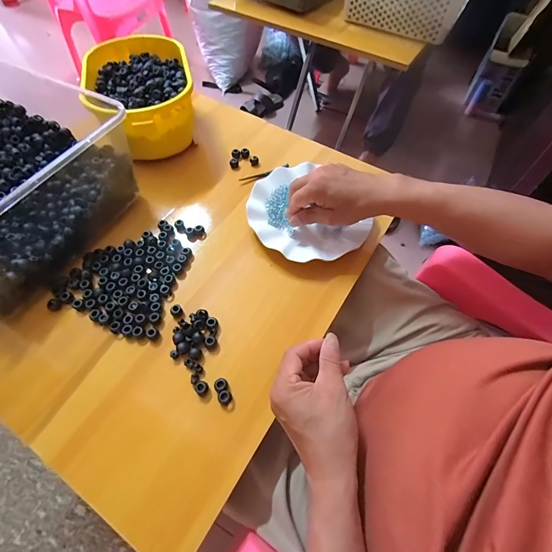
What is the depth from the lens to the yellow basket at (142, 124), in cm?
54.1
